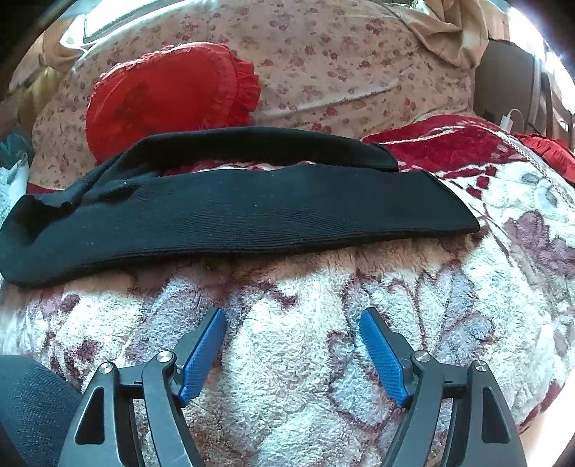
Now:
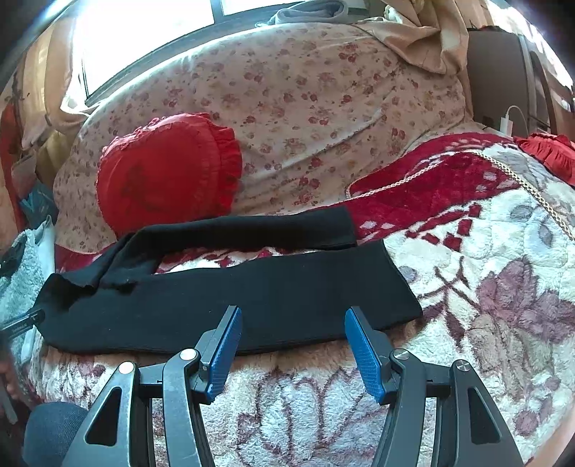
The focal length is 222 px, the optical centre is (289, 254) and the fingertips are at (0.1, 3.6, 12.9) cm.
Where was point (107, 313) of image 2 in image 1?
[89, 227]
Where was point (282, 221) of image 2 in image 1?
[329, 137]
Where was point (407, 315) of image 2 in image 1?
[468, 226]
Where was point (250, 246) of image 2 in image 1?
[284, 160]
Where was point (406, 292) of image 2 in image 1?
[464, 208]
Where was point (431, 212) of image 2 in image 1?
[450, 166]
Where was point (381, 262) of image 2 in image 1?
[432, 185]
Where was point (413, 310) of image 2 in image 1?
[473, 222]
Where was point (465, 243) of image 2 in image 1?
[484, 194]
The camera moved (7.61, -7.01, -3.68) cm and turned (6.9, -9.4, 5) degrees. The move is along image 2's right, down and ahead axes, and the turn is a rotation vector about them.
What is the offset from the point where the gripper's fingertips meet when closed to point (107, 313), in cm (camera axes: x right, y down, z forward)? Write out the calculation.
Same point in image 1: (89, 227)
Lens distortion: too large to triangulate
Estimated depth ≈ 21.5 cm
Right of the camera ≈ -24.4 cm
Down from the camera ≈ 7.9 cm
From the fingertips = (right, down, depth) - fingertips = (-24.4, 7.9, 21.5) - (0.1, 3.6, 12.9) = (-24.5, 4.3, 8.6) cm
Between the fingers? no
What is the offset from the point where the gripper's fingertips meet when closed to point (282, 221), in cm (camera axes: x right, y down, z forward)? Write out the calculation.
Same point in image 1: (329, 137)
Lens distortion: significant, but it mostly cancels in the depth
Without the rotation = (329, 137) rotated by (-6.9, 9.4, -5) degrees = (355, 161)
Shift in x = 355 - 282 = 73 px
Pixels from centre = 355 - 289 = 66 px
Depth = (focal length * move right - pixels from centre * move ahead) / shift = (222 * 7.61 - 66 * (-3.68)) / 73 = (1689.42 - (-242.88)) / 73 = 1932.3 / 73 = 26.5 cm
Right of the camera = (x - centre x) * depth / focal length = (282 - 289) * 26.5 / 222 = -0.8 cm
Down from the camera = (y - centre y) * depth / focal length = (221 - 254) * 26.5 / 222 = -3.9 cm
From the fingertips = (right, down, depth) - fingertips = (-0.8, -3.9, 26.5) - (0.1, 3.6, 12.9) = (-0.9, -7.5, 13.6) cm
Between the fingers? no
